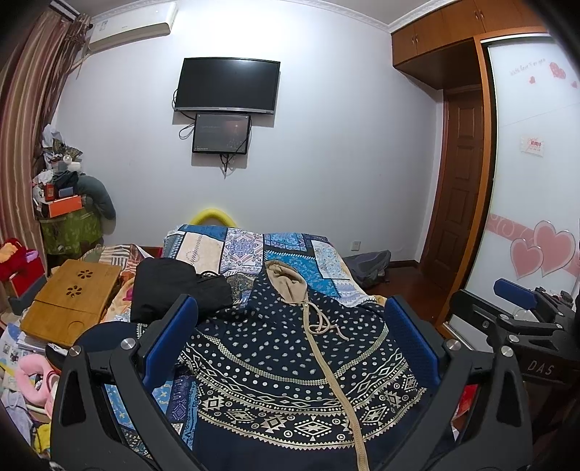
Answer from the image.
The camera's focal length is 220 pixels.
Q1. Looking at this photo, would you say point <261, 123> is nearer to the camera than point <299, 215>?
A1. yes

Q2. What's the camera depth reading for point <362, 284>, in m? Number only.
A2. 1.67

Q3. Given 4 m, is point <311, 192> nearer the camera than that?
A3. yes

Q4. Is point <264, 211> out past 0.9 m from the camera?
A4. yes

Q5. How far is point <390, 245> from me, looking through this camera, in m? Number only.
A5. 2.10

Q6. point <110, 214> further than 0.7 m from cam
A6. yes

